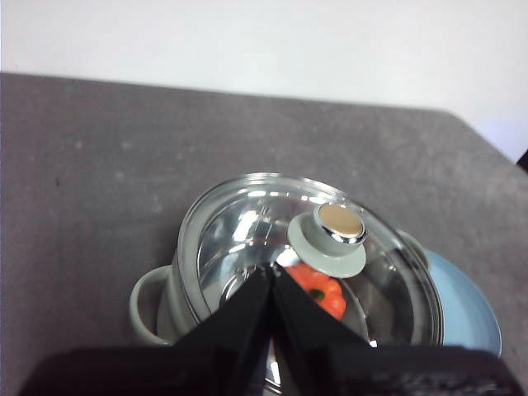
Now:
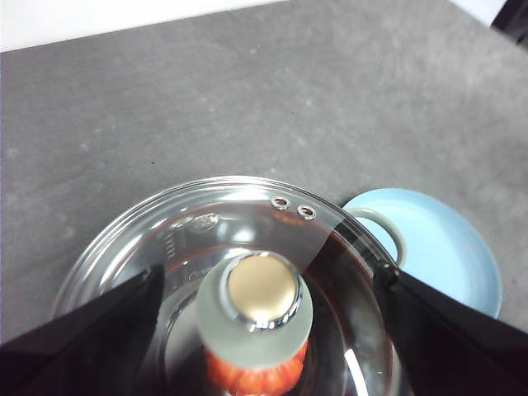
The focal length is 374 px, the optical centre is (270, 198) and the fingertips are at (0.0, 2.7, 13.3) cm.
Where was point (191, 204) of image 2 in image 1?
[280, 192]
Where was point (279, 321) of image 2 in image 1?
[347, 240]
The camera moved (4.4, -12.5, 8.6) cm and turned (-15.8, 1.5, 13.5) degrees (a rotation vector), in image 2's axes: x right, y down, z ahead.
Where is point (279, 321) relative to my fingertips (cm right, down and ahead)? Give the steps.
Same point in image 1: (347, 240)
Lens distortion: small
Corrected for the turn = (347, 240) rotated by (15.8, -1.5, -13.5) degrees = (333, 119)
Parallax in y = 119 - 321 = -202 px
Pixels from centre = 119 - 198 = -79 px
Depth = (focal length × move down - pixels from centre × move ahead) / parallax = (374 × (-12.5) - (-79) × 8.6) / (-202) = (-4675 - (-679.4)) / (-202) = -3995.6 / (-202) = 19.8 cm
Right of the camera = (x - centre x) × depth / focal length = (279 - 270) × 19.8 / 374 = 0.5 cm
Down from the camera = (y - centre y) × depth / focal length = (321 - 198) × 19.8 / 374 = 6.5 cm
From the fingertips = (right, down, depth) - fingertips = (0.5, 6.5, 19.8) - (0.0, 2.7, 13.3) = (0.5, 3.8, 6.5) cm
Would the fingertips close on that exact spot? no
